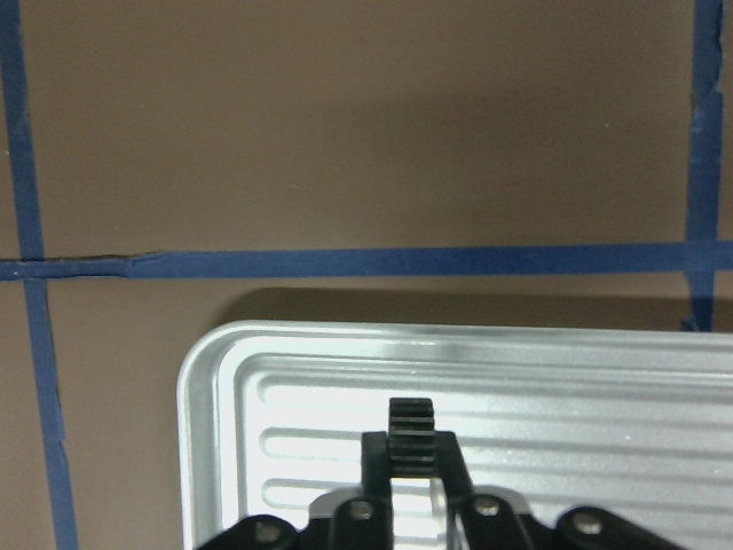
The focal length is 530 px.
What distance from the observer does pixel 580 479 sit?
18.9cm

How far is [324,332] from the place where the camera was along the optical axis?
7.32 inches

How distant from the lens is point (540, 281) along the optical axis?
183mm

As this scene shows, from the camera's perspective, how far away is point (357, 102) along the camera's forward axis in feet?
0.602

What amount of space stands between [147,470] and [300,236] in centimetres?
11.5

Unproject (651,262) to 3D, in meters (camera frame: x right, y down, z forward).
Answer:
(0.094, -0.004, 0.178)

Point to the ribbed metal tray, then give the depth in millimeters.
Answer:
(228, 351), 197 millimeters

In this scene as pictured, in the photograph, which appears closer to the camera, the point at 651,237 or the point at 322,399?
the point at 651,237

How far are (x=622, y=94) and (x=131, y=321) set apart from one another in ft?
0.632

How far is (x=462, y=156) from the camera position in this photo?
0.181m

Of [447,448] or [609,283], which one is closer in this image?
[447,448]

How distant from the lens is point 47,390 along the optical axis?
215 mm

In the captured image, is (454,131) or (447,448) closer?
(447,448)

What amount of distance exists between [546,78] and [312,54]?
0.260ft

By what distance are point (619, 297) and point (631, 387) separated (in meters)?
0.032

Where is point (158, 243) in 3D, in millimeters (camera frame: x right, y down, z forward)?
(-79, -12, 200)

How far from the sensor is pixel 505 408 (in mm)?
188

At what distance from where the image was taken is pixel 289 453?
0.664 ft
